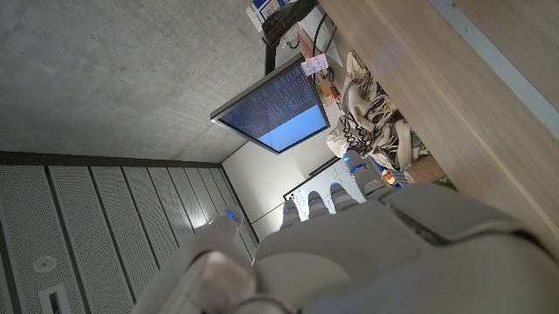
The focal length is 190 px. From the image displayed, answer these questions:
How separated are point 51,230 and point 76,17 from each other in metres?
0.985

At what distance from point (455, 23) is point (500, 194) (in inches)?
9.54

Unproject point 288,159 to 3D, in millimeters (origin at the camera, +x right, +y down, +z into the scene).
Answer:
(107, -91, 2520)

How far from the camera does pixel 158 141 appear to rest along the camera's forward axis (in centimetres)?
164.0

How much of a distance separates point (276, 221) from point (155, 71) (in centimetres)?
195.2

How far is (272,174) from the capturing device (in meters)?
2.564

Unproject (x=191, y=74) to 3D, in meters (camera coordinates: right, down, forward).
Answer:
(-0.577, -0.552, 1.258)

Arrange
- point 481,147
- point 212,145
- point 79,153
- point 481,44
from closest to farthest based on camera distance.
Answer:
1. point 481,44
2. point 481,147
3. point 79,153
4. point 212,145

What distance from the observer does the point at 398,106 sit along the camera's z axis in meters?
0.426

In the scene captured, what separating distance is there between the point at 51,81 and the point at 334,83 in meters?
1.402

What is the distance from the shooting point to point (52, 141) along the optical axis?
1.138m

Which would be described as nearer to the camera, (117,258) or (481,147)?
(481,147)

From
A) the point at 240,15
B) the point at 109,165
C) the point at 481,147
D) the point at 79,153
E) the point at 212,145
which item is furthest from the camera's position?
the point at 212,145

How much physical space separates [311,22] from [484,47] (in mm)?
757

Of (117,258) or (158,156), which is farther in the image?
(158,156)

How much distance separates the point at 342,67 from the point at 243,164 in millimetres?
2046

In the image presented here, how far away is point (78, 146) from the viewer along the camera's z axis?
4.111 ft

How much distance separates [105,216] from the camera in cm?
126.5

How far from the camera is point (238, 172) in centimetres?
268.9

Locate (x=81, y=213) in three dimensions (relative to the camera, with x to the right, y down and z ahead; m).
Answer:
(-1.206, 0.260, 1.173)

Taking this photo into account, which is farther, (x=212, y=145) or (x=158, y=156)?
(x=212, y=145)

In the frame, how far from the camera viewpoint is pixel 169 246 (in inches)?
59.50

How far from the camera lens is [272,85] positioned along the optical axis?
0.643 m
